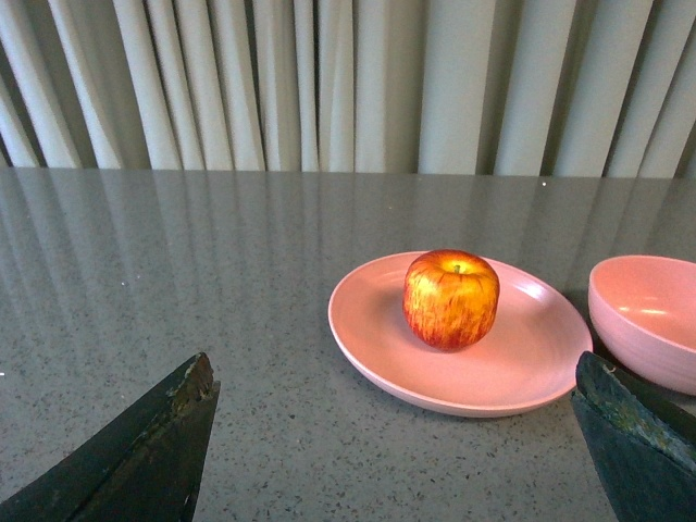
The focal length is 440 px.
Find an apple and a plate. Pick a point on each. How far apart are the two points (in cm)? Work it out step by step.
Apple: pixel (451, 299), depth ≈ 29.4 cm
Plate: pixel (512, 374), depth ≈ 30.9 cm
Gap in the image plane ≈ 7.2 cm
Depth gap = 30.9 - 29.4 = 1.5 cm
Total distance = √(gap in the image plane² + depth gap²) = √(7.2² + 1.5²) = 7.4 cm
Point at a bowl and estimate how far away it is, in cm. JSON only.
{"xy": [649, 319], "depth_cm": 36.0}
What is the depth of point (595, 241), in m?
0.514
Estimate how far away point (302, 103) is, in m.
0.660
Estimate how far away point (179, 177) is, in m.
0.689
